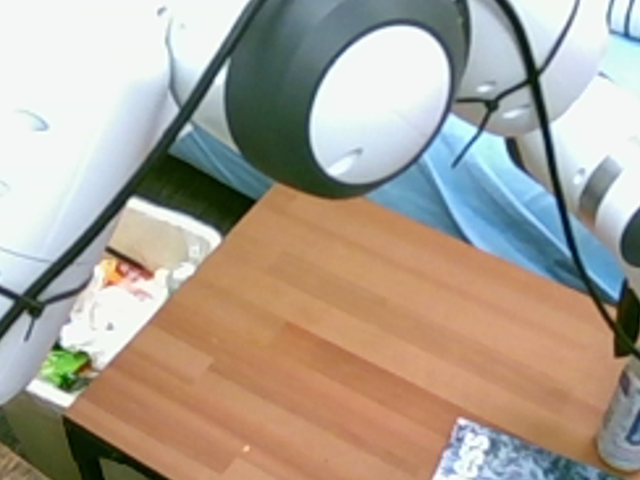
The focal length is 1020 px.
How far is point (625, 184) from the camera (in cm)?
71.4
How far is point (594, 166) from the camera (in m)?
0.73
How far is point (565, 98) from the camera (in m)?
0.55
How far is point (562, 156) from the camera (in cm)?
75.6
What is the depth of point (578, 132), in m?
0.75
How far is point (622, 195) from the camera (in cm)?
71.4
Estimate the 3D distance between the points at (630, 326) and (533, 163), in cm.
26.6
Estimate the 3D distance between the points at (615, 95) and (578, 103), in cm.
22.9
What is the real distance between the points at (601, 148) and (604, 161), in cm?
1.1
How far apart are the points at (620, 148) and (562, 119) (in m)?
0.18
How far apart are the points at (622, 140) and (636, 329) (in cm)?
29.8
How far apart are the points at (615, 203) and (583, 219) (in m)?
0.04
